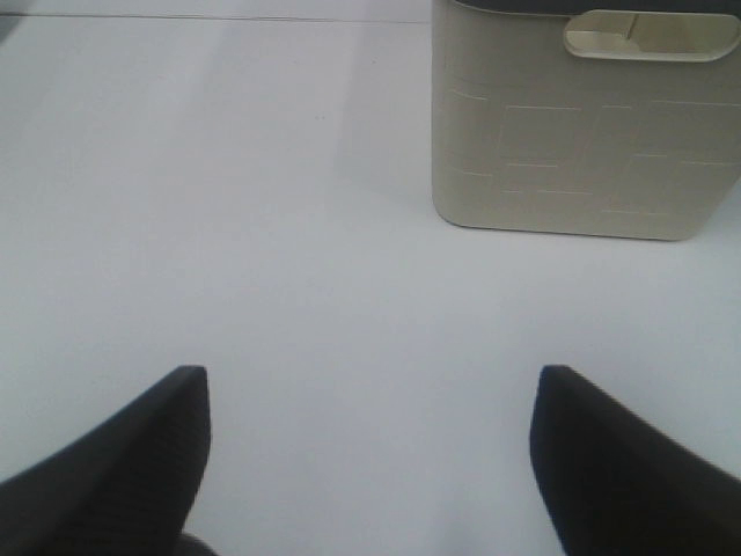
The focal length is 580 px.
L/R of the beige bin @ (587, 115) w.r.t. gripper = right
the beige bin depth (from camera) = 37.4 cm
